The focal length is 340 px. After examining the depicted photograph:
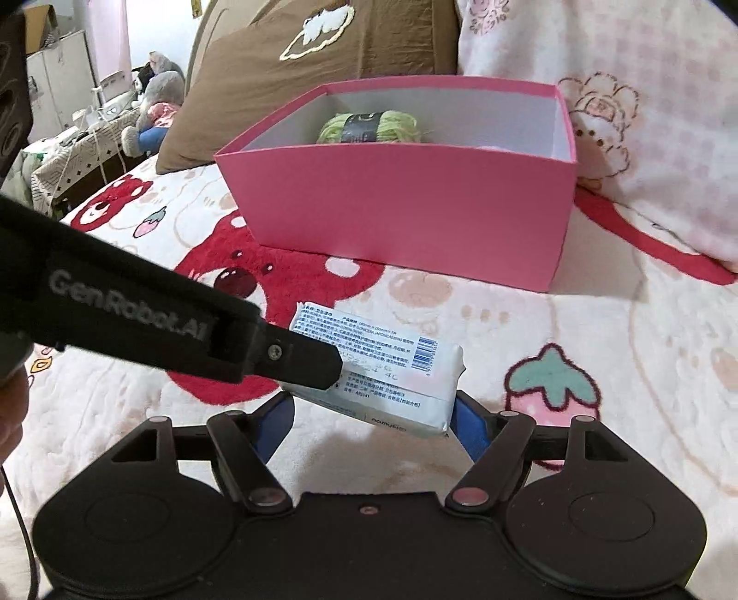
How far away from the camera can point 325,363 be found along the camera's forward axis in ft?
0.397

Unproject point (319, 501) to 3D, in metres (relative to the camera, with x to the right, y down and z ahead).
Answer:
(-0.009, 0.034, 0.057)

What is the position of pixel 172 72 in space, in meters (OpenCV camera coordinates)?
(-0.734, -0.929, 0.881)

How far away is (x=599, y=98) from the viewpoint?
0.239 meters

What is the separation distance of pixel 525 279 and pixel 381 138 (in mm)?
213

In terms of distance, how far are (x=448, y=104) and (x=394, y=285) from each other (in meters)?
0.234

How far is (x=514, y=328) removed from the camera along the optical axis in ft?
0.718

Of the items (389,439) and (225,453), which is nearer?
(225,453)

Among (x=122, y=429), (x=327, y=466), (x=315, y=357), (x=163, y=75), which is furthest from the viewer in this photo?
(x=163, y=75)

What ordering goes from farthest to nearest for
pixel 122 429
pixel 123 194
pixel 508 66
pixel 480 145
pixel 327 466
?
pixel 123 194, pixel 480 145, pixel 508 66, pixel 122 429, pixel 327 466

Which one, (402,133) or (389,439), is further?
(402,133)

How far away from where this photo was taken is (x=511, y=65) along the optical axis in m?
0.279

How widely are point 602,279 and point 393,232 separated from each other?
6.79 inches

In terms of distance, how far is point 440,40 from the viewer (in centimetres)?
32.8

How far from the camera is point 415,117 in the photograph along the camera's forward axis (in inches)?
13.97

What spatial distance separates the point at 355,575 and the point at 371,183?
226 millimetres

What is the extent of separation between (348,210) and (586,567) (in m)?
0.255

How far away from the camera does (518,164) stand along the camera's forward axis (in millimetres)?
168

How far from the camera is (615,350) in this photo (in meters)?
0.186

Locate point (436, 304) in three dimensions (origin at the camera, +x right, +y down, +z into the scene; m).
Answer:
(0.050, -0.011, 0.248)

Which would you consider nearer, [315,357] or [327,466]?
[315,357]

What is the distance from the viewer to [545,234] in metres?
0.196

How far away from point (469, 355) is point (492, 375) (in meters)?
0.022
